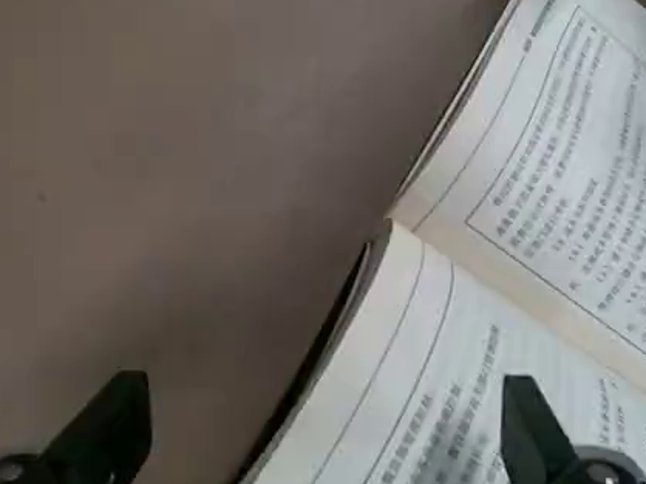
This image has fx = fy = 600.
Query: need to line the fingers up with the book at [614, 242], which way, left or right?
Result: right
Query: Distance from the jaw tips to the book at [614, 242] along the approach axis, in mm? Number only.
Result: 69
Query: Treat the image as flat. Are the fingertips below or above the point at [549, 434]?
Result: above
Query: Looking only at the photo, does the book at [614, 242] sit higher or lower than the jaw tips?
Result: higher
